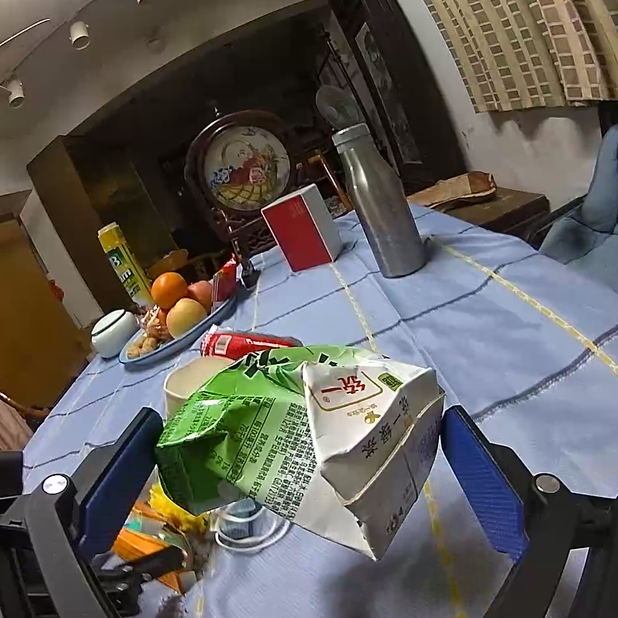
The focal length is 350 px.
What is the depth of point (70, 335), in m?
2.358
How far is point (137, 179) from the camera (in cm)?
313.7
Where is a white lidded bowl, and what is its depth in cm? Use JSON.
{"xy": [113, 332], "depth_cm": 77.6}
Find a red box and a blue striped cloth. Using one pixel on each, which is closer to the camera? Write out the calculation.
Red box: pixel (302, 235), depth ≈ 64.8 cm
Blue striped cloth: pixel (531, 358), depth ≈ 23.1 cm
Depths: 23.1 < 64.8
Answer: blue striped cloth
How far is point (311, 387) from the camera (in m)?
0.101
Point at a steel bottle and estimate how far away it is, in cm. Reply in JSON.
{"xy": [382, 209], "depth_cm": 43.7}
